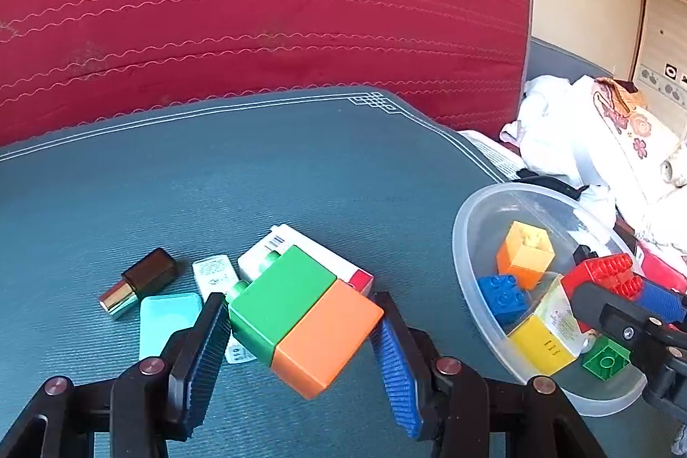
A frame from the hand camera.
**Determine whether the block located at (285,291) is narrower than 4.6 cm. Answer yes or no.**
yes

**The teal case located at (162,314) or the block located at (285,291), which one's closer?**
the block

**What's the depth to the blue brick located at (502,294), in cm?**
20.1 cm

